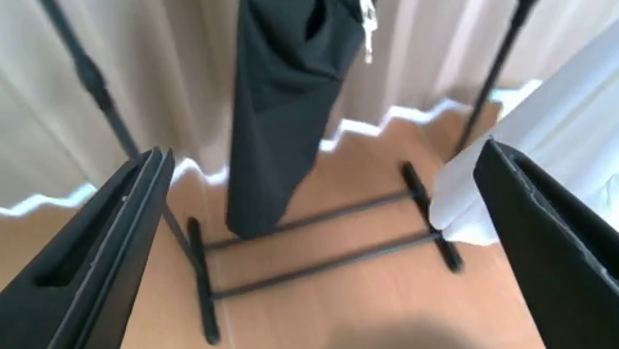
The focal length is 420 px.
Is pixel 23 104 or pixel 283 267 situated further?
pixel 283 267

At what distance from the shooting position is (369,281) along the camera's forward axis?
51.18 inches

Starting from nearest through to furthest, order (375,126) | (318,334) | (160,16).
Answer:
(160,16) → (318,334) → (375,126)

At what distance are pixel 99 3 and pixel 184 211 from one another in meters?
0.723

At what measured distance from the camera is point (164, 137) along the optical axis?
132.5 centimetres

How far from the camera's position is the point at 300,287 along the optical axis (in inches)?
50.75

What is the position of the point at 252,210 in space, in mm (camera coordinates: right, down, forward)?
(-87, 55, 646)

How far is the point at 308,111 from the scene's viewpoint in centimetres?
62.1

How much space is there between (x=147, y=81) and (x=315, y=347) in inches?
34.46

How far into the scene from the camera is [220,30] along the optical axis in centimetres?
105.3

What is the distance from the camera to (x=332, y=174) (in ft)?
4.976

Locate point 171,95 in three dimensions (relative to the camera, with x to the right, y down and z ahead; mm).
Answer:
(-388, -222, 1177)

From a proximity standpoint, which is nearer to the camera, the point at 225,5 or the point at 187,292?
the point at 225,5

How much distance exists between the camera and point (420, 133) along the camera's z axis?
1620 mm

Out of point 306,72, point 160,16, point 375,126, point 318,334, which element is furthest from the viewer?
point 375,126

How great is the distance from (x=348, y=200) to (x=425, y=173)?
0.983 feet

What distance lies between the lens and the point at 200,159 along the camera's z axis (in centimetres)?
138.4

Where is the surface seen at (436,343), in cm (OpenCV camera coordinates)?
(36.1, 47.8, 120.2)

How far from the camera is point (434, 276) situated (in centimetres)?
131.0

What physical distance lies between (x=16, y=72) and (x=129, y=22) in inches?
12.08

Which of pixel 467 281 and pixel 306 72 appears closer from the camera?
pixel 306 72

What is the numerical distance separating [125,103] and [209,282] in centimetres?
58.1

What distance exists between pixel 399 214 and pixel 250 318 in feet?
1.933
